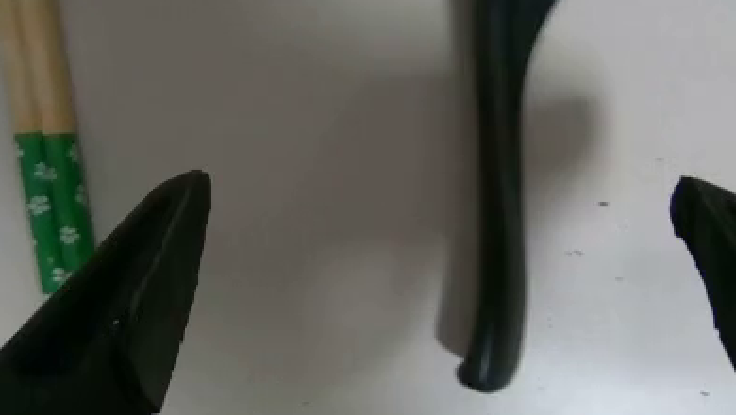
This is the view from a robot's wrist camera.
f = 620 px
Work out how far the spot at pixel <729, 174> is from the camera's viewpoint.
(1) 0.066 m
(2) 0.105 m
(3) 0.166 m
(3) 0.166 m
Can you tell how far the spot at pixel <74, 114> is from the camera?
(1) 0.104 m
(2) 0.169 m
(2) 0.169 m
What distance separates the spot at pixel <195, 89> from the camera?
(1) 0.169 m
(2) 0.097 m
(1) 0.169 m
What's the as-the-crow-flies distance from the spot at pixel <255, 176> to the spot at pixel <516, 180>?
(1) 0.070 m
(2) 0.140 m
(1) 0.070 m
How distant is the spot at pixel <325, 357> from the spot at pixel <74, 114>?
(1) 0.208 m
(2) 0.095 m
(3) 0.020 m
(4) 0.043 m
(2) 0.095 m
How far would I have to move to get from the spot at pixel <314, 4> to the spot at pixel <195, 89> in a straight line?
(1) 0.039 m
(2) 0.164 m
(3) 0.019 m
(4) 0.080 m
(1) 0.039 m
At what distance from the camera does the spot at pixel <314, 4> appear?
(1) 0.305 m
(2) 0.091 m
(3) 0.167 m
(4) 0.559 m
(3) 0.167 m
